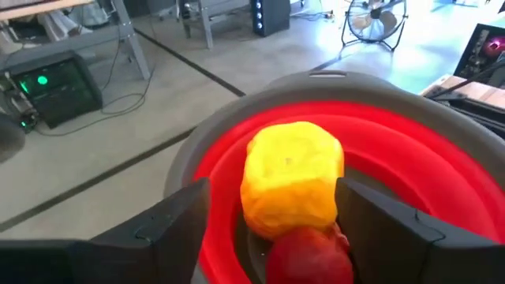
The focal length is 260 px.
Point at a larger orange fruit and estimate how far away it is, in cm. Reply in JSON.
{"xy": [293, 170], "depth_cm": 14.6}
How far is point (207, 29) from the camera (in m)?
3.081
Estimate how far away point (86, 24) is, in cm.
274.2
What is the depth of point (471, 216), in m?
0.141
